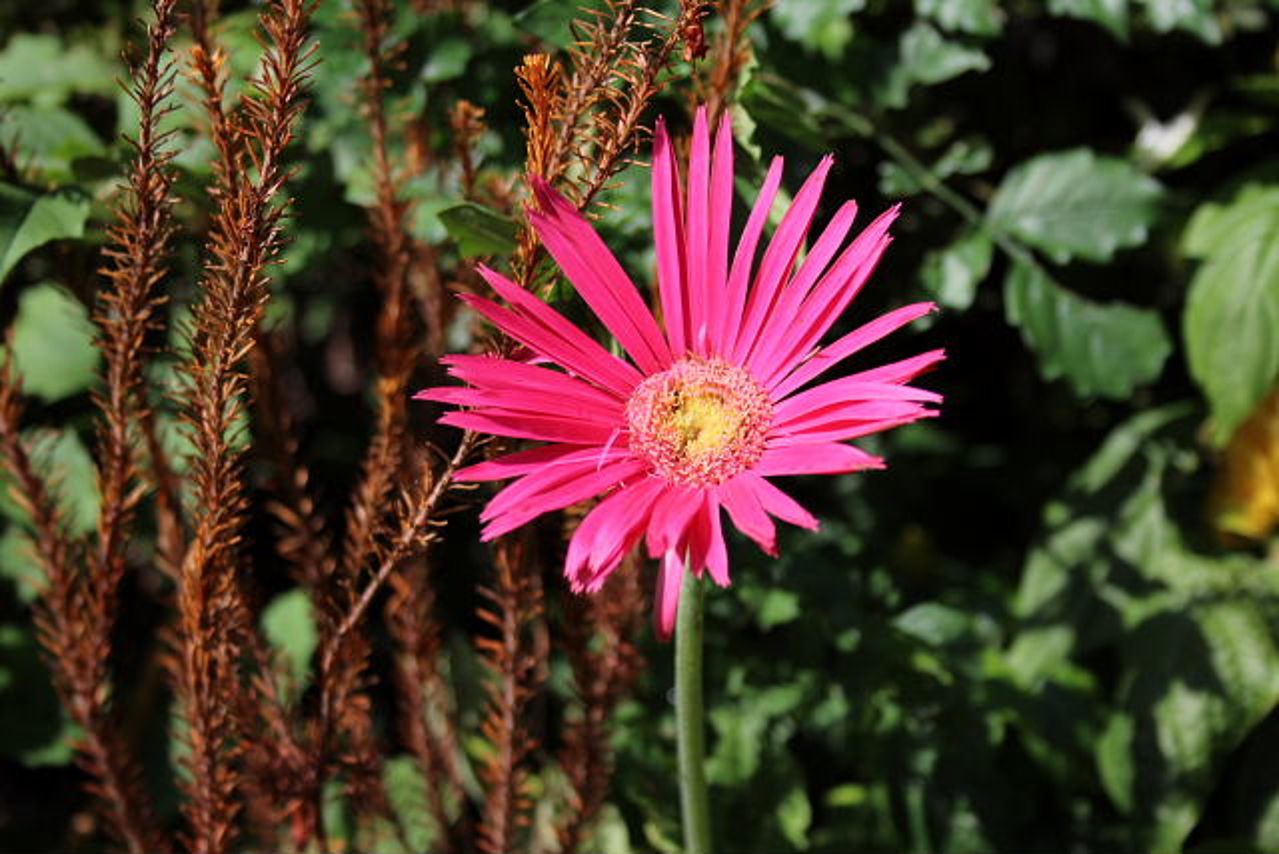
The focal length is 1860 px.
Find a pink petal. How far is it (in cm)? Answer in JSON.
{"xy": [698, 237], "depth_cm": 32.3}
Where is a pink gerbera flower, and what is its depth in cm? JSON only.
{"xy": [686, 375], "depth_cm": 33.9}
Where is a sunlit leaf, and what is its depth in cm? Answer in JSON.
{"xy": [1084, 335], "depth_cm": 43.7}
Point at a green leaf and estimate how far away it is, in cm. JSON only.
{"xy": [1076, 205], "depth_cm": 43.7}
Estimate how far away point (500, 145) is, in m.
0.41
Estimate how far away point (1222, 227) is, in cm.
43.6
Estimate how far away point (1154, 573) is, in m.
0.47
